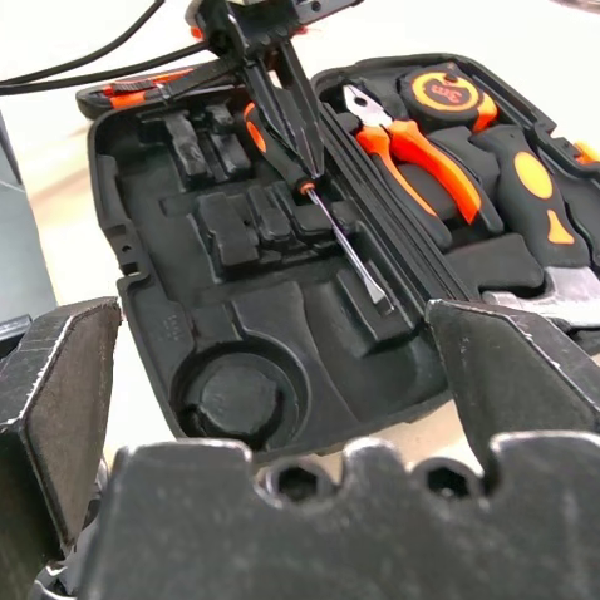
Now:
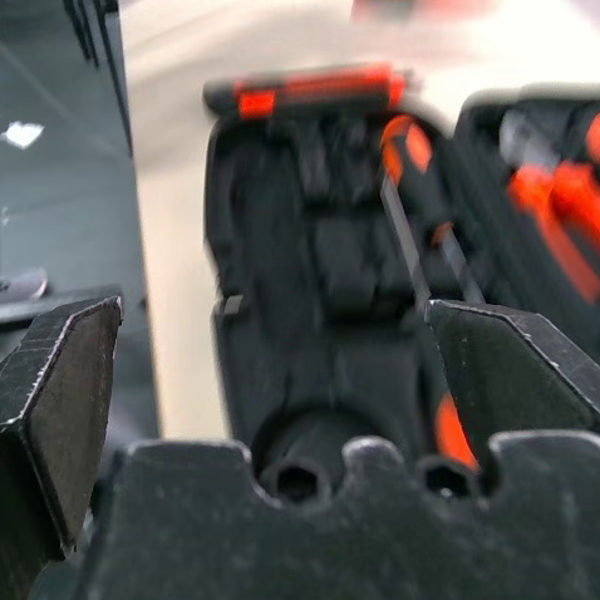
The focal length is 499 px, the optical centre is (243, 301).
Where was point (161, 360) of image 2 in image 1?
hidden
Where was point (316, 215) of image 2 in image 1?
[197, 190]
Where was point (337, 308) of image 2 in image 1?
[228, 263]
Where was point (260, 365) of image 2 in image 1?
[167, 323]
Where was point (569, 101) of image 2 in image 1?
[393, 71]
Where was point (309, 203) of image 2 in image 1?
[189, 182]
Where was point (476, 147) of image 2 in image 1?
[324, 116]
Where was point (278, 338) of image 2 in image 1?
[180, 301]
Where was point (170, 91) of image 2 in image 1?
[44, 102]
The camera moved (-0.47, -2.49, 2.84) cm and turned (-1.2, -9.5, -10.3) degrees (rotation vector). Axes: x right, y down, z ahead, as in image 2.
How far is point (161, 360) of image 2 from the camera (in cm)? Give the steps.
Match in image 1: hidden, so can't triangulate
Estimated depth: about 23.4 cm
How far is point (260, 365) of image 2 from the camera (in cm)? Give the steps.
Match in image 1: (167, 323)
Lens distortion: small
Corrected for the turn = (167, 323) rotated by (1.2, 9.5, 10.3) degrees = (248, 306)
Parallax in y = 306 - 365 = -59 px
Pixels from centre = 306 - 301 = 5 px
Depth = (focal length * move down - pixels from centre * move ahead) / parallax = (499 * (-2.49) - 5 * 2.84) / (-59) = (-1242.51 - 14.2) / (-59) = -1256.71 / (-59) = 21.3 cm
